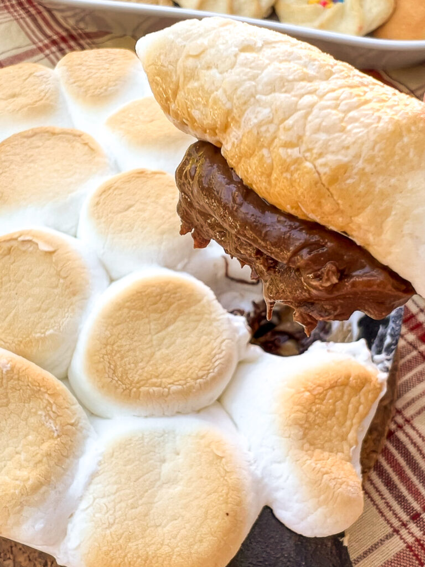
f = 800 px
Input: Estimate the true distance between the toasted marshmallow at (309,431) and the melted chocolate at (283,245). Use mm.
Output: 62 mm
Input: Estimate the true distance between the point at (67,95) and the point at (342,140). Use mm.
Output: 139 mm
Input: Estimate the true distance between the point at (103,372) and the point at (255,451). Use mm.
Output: 43 mm
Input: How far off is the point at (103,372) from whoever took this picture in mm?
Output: 202 mm
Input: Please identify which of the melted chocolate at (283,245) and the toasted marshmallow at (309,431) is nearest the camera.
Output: the melted chocolate
